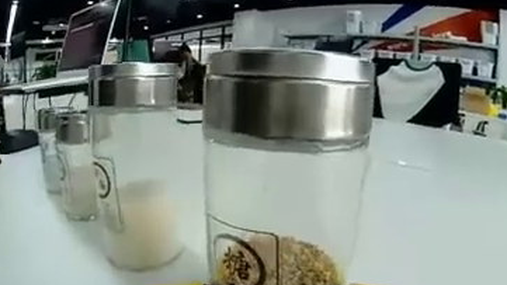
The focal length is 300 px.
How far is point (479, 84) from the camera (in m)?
3.720
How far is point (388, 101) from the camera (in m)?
1.142
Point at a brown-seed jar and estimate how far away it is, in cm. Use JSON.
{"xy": [281, 211], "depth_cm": 8.3}
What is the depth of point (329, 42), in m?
3.755
